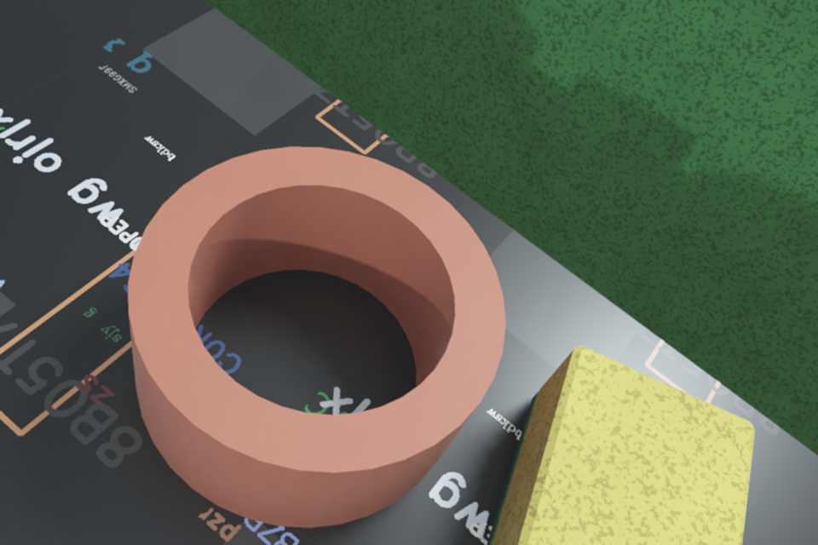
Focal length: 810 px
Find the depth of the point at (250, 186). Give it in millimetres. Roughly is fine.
245 millimeters
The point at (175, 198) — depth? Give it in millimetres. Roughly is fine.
236 millimeters
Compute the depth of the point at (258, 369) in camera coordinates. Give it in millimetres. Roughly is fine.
266 millimeters
